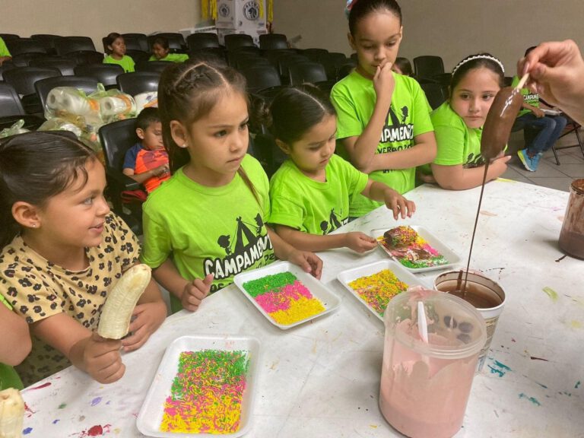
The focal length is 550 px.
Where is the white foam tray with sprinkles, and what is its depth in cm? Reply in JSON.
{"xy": [169, 374], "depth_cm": 78.1}
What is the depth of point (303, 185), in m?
1.23
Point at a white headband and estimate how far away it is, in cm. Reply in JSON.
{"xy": [479, 58], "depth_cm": 138.8}
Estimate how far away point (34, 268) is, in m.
0.89
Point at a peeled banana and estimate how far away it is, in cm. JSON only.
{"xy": [123, 302], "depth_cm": 68.2}
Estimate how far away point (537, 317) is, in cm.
88.8
